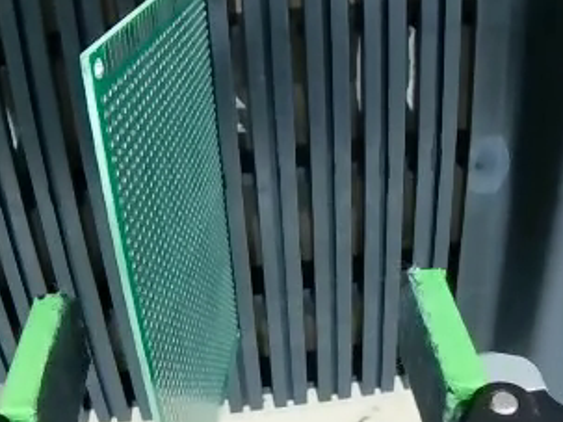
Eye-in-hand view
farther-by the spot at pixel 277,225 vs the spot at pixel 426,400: 3.0 inches.
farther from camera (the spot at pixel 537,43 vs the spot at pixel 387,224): The spot at pixel 387,224.
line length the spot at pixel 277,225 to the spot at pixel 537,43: 3.6 inches.
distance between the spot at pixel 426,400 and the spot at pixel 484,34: 4.0 inches.
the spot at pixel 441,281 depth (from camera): 5.3 inches.
